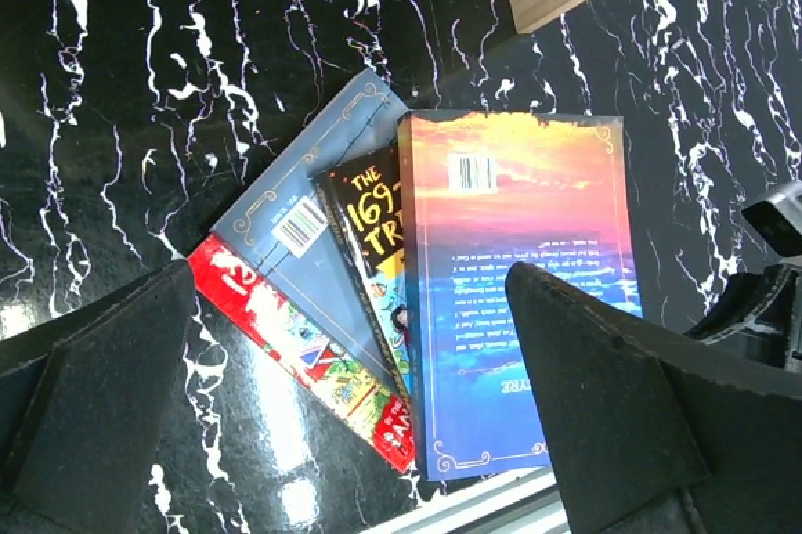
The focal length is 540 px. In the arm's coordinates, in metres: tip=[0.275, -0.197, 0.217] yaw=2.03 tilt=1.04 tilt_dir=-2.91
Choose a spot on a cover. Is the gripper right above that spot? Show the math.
Cover: pixel (505, 188)
Spot straight below the gripper: (242, 276)
Error right in the picture ≈ 0.148 m
Error up in the picture ≈ 0.056 m
Picture right, in the arm's axes = (cos(yaw), sin(yaw)) = (cos(2.03), sin(2.03)) = (-0.443, 0.896)
Picture up, in the arm's axes = (-sin(yaw), cos(yaw)) = (-0.896, -0.443)
Move = error right * picture right + error up * picture up = 0.148 * (-0.443, 0.896) + 0.056 * (-0.896, -0.443) = (-0.116, 0.108) m
Target = tip + move = (0.275, -0.197) + (-0.116, 0.108) = (0.159, -0.089) m
Length of the move = sqrt((-0.116)^2 + 0.108^2) = 0.158 m
Lined up (within 0.02 m)? 0.158 >= 0.02, so no
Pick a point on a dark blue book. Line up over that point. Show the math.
Dark blue book: pixel (278, 228)
Spot straight below the gripper: (242, 276)
Error right in the picture ≈ 0.017 m
Error up in the picture ≈ 0.028 m
Picture right, in the arm's axes = (cos(yaw), sin(yaw)) = (cos(2.03), sin(2.03)) = (-0.443, 0.896)
Picture up, in the arm's axes = (-sin(yaw), cos(yaw)) = (-0.896, -0.443)
Move = error right * picture right + error up * picture up = 0.017 * (-0.443, 0.896) + 0.028 * (-0.896, -0.443) = (-0.033, 0.003) m
Target = tip + move = (0.275, -0.197) + (-0.033, 0.003) = (0.242, -0.194) m
Length of the move = sqrt((-0.033)^2 + 0.003^2) = 0.033 m
Lined up before the move (within 0.02 m)? 0.033 >= 0.02, so no
